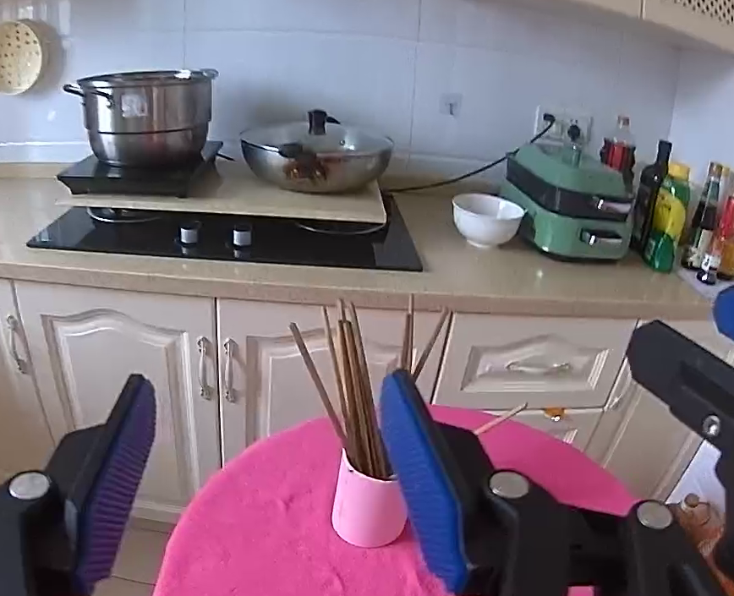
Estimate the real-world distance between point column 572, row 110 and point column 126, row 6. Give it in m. Approx. 1.204 m.
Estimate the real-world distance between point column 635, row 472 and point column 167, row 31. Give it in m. Approx. 1.624 m.
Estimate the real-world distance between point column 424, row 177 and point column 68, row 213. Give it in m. Approx. 0.881 m.
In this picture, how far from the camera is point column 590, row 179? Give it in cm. Approx. 95.3 cm.
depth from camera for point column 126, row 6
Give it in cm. Approx. 105.9 cm.
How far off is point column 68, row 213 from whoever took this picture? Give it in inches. Approx. 38.5 in.
